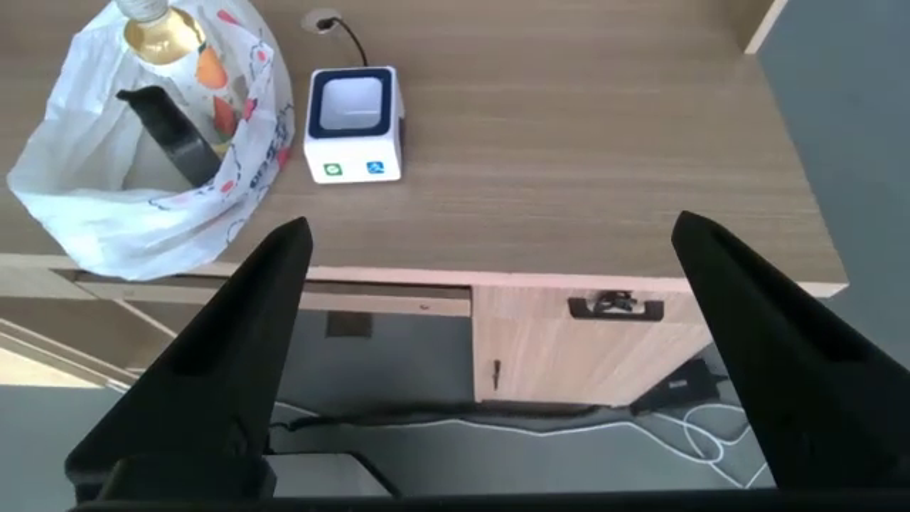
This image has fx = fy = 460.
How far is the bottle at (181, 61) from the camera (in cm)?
46.7
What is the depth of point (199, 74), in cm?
47.2
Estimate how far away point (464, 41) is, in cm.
64.4
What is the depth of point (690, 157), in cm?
53.6
